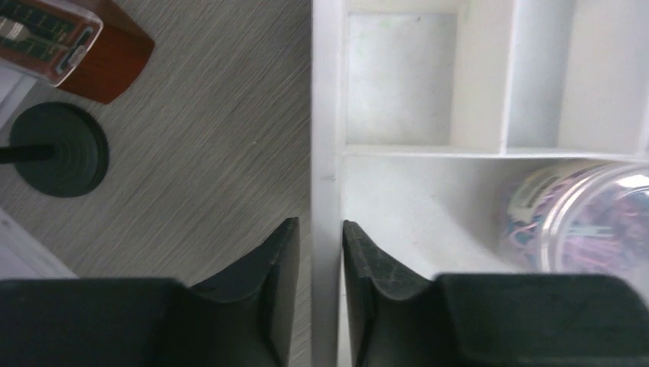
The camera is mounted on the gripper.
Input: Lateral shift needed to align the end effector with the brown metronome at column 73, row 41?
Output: left 22.1 centimeters
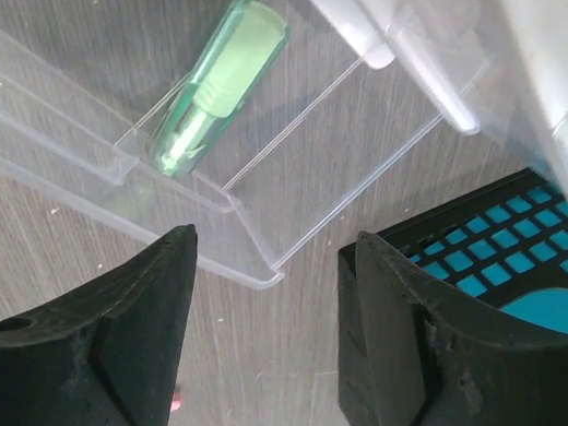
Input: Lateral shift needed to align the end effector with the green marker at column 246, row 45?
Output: left 1.2 centimeters
